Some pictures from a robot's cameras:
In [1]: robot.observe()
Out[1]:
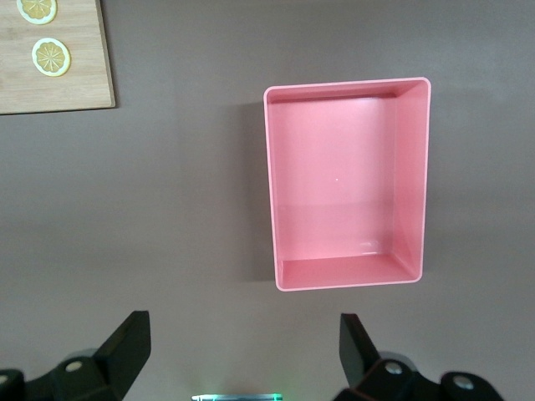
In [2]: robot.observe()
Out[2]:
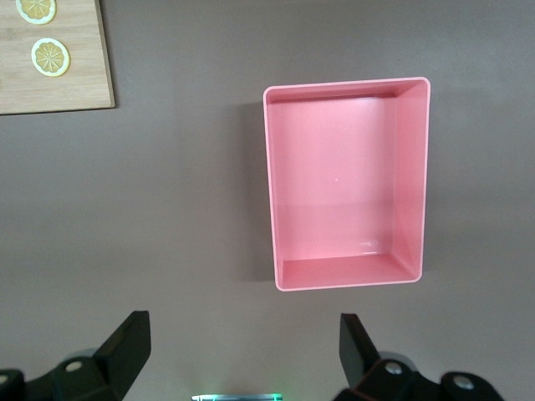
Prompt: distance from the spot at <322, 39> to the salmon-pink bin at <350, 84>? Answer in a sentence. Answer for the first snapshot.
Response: My estimate is 124 millimetres.

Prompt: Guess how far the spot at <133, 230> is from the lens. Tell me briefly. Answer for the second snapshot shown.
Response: Looks like 604 millimetres.

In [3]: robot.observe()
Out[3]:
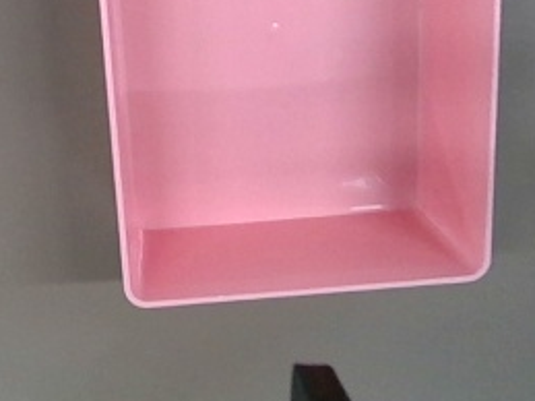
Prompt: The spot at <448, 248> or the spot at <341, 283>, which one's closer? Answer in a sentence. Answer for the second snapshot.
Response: I'd say the spot at <341, 283>.

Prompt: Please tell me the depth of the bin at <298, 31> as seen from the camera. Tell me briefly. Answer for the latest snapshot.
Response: About 581 millimetres from the camera.

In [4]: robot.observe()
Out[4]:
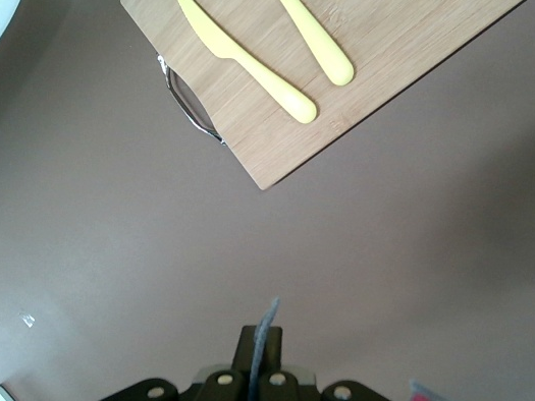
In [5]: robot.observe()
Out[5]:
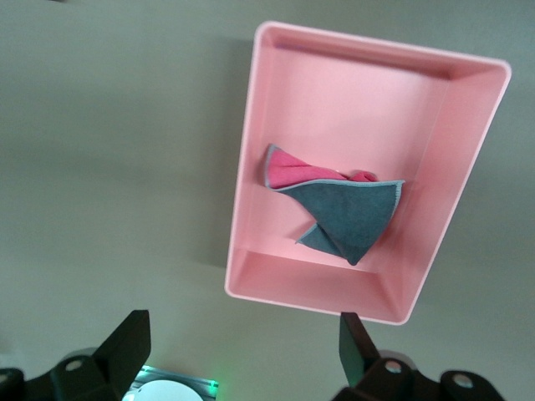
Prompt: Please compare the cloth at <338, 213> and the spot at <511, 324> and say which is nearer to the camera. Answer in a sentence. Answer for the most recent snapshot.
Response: It looks like the cloth at <338, 213> is nearer.

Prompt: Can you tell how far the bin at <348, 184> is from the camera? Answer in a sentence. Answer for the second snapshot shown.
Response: It's 588 millimetres away.

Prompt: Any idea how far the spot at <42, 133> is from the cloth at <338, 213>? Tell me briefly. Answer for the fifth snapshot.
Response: Around 434 millimetres.

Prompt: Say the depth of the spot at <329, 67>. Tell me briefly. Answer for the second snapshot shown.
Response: Estimated at 543 millimetres.

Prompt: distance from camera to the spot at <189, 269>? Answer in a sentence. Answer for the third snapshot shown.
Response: It's roughly 567 millimetres from the lens.

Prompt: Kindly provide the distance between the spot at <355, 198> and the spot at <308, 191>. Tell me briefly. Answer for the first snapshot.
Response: Just about 86 millimetres.

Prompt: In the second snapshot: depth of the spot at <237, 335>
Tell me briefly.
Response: Roughly 659 millimetres.

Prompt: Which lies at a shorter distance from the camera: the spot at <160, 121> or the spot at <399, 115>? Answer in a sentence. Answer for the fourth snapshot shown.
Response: The spot at <399, 115> is closer to the camera.

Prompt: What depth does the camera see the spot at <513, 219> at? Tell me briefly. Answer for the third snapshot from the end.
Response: About 671 millimetres from the camera.

